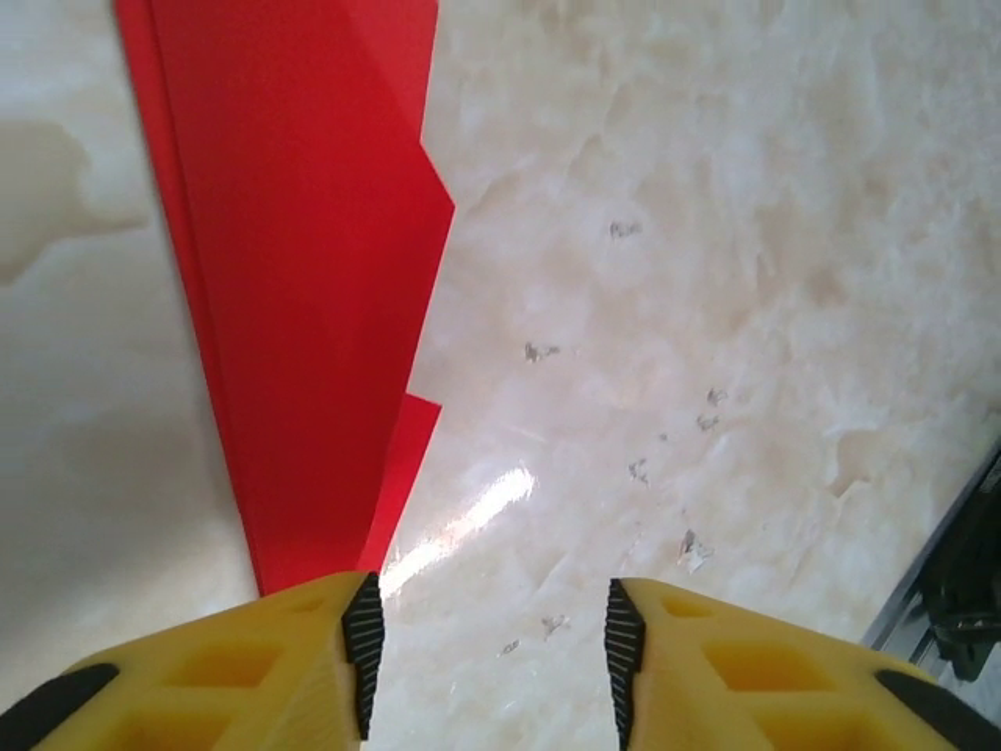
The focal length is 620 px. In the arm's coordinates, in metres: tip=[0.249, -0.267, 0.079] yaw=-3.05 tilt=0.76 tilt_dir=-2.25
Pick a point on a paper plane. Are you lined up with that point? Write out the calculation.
Paper plane: at (305, 282)
Where the gripper would land, going straight down: (341, 534)
Error right in the image ≈ -0.011 m
Error up in the image ≈ 0.060 m
Image right, in the arm's axes = (cos(yaw), sin(yaw)) = (cos(-3.05), sin(-3.05)) = (-0.996, -0.091)
Image up, in the arm's axes = (-sin(yaw), cos(yaw)) = (0.091, -0.996)
Move = error right × image right + error up × image up = -0.011 × (-0.996, -0.091) + 0.060 × (0.091, -0.996) = (0.016, -0.059) m
Target = tip + move = (0.249, -0.267) + (0.016, -0.059) = (0.265, -0.326) m
Length of the move = √(0.016² + (-0.059)²) = 0.061 m
Lined up (within 0.02 m)? 0.061 ≥ 0.02, so no
